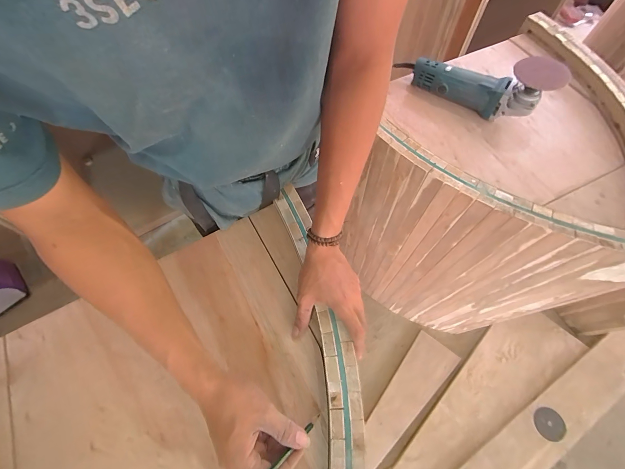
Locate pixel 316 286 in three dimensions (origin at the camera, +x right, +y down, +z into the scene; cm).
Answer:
(0.5, 7.1, 38.6)

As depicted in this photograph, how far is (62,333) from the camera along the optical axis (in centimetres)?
44.2

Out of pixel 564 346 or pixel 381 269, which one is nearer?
pixel 381 269

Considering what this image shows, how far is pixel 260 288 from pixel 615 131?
0.812 meters

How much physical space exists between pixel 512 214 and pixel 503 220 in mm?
17

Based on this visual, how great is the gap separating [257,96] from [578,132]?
2.368 ft

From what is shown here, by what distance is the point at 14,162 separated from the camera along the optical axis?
217 mm

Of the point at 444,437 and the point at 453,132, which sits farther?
the point at 444,437

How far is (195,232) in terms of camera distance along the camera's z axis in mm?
1561

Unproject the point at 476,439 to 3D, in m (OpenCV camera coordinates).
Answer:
(0.595, 0.745, 1.022)

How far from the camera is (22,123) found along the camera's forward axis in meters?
0.215

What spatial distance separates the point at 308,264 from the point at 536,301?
2.087ft

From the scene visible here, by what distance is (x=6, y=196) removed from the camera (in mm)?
225

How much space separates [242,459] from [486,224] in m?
0.516

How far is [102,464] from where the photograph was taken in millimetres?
366

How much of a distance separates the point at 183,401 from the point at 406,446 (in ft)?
3.361

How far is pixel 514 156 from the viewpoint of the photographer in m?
0.580

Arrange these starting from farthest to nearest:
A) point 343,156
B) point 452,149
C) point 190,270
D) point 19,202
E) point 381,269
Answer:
point 381,269, point 452,149, point 190,270, point 343,156, point 19,202

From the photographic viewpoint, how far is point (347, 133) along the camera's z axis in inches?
12.86

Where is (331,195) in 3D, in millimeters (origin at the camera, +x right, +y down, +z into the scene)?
(24, -50, 358)

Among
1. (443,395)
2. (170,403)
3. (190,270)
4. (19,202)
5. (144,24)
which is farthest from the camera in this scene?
(443,395)

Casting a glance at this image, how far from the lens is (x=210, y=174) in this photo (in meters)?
0.359

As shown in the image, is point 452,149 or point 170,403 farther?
point 452,149
